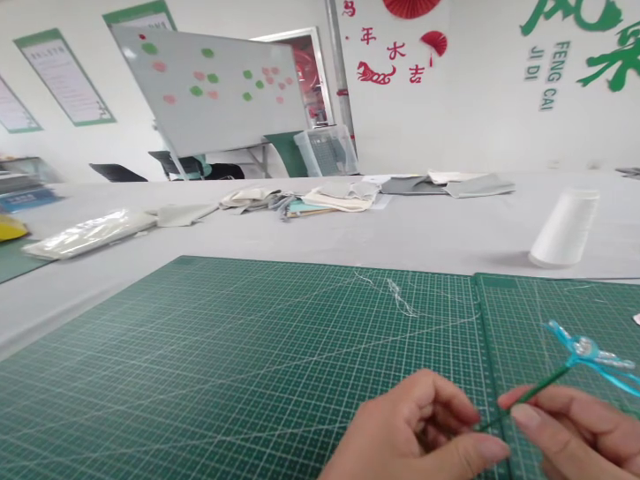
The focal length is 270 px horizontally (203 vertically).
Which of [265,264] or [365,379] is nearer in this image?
[365,379]

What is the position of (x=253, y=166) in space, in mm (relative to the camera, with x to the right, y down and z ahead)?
(-931, -1406, 4035)

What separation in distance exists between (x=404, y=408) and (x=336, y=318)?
0.225 metres

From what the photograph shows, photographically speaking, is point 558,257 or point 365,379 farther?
point 558,257

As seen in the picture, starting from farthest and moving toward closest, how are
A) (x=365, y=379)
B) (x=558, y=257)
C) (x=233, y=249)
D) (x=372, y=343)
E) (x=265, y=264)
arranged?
(x=233, y=249), (x=265, y=264), (x=558, y=257), (x=372, y=343), (x=365, y=379)

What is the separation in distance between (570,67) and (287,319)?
328.0 centimetres

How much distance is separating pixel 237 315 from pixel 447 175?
0.814 meters

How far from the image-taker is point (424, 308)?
14.85 inches

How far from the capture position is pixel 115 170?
2.444m

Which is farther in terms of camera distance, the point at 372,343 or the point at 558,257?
the point at 558,257

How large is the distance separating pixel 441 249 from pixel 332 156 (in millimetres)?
2462

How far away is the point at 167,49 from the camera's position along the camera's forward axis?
1773 millimetres

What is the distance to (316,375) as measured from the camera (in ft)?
1.060

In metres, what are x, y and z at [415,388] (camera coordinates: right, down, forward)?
(0.065, 0.130, 0.184)

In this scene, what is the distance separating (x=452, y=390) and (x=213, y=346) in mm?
319

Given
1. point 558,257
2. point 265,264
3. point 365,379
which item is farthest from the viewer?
point 265,264

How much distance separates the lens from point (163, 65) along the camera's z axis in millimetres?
1839

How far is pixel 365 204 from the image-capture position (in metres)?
0.784

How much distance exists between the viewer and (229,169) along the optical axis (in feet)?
14.668

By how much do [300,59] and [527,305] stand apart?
11.318 feet

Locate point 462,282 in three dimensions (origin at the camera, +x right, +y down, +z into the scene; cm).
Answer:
(22.7, 8.8, 41.4)

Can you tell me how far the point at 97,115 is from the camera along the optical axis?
575.7 cm

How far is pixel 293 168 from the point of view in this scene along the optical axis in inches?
97.39
